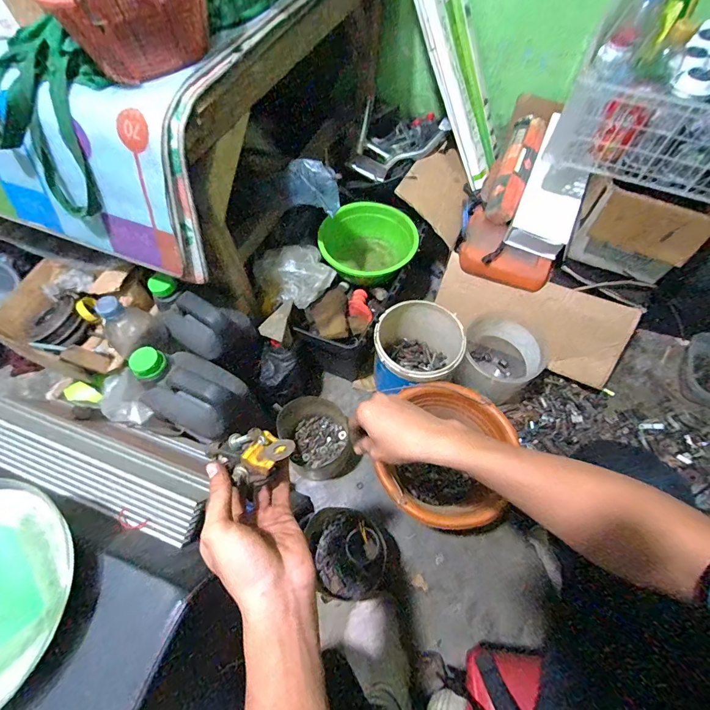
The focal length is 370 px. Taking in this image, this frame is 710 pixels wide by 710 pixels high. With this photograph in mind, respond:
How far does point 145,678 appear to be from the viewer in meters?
0.339

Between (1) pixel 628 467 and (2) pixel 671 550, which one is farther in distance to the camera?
(1) pixel 628 467

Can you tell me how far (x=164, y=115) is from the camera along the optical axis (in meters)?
0.446

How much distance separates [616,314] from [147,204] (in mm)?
871

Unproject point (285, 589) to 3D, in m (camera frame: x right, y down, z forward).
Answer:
(-0.051, 0.173, 0.276)

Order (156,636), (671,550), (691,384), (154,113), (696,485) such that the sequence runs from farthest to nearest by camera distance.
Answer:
(691,384)
(696,485)
(154,113)
(156,636)
(671,550)

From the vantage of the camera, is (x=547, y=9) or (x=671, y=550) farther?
(x=547, y=9)

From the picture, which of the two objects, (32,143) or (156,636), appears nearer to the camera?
(156,636)

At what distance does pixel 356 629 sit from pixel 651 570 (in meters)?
0.496

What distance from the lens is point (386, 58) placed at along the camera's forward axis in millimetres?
924

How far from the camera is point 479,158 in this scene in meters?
0.889

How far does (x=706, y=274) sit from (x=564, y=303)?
27.1 centimetres

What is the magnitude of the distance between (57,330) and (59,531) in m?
0.539

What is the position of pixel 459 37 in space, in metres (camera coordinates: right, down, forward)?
(0.221, -0.670, 0.791)

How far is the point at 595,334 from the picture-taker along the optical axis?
78.2 cm

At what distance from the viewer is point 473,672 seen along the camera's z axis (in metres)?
0.489

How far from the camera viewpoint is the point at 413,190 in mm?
852

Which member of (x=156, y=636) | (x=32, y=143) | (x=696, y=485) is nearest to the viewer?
(x=156, y=636)

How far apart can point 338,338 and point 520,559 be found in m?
0.525

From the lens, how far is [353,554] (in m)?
0.656

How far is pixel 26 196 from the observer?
597mm

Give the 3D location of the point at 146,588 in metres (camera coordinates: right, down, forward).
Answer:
(-0.208, 0.233, 0.373)

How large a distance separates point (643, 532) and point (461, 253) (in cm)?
66.8
